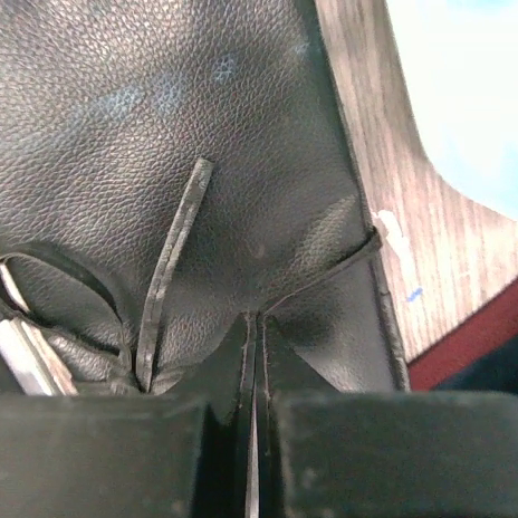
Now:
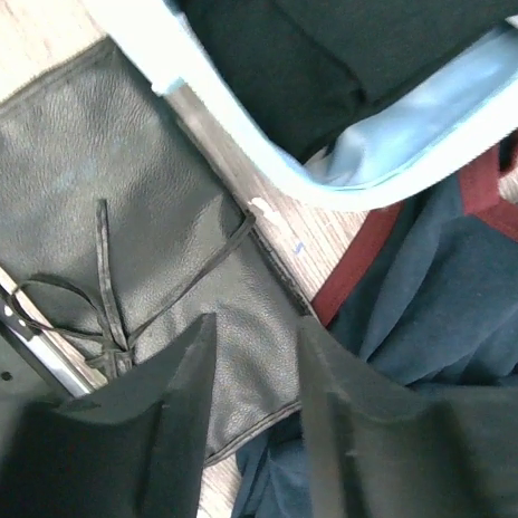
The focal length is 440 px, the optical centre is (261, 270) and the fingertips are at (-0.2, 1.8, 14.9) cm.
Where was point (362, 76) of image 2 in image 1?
out of view
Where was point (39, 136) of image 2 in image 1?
[100, 11]
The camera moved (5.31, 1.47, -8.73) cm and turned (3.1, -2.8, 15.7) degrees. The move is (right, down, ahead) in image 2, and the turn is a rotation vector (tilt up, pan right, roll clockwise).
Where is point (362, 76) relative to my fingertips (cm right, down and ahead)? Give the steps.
In image 1: out of view, so can't triangulate
Estimated depth ≈ 16.8 cm
Right of the camera = (x - centre x) * depth / focal length = (362 - 261) * 16.8 / 440 = 3.9 cm
Down from the camera = (y - centre y) * depth / focal length = (76 - 270) * 16.8 / 440 = -7.4 cm
From the fingertips = (right, down, depth) - fingertips = (3.9, -7.4, 16.8) - (-0.2, 1.8, 14.9) = (4.1, -9.2, 1.9) cm
Between the fingers? no
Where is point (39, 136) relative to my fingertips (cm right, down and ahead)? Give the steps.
In image 1: (100, 11)
Lens distortion: small
Corrected for the turn = (100, 11) rotated by (-3.1, 2.8, -15.7) degrees = (70, 94)
Parallax in y = 94 - 136 = -42 px
Pixels from centre = 94 - 270 = -176 px
Depth = (focal length * move down - pixels from centre * move ahead) / parallax = (440 * 1.47 - (-176) * (-8.73)) / (-42) = (646.8 - 1536.48) / (-42) = -889.68 / (-42) = 21.2 cm
Right of the camera ≈ -10.8 cm
Down from the camera ≈ -6.6 cm
From the fingertips = (right, down, depth) - fingertips = (-10.8, -6.6, 21.2) - (-0.2, 1.8, 14.9) = (-10.6, -8.4, 6.3) cm
Between the fingers? no
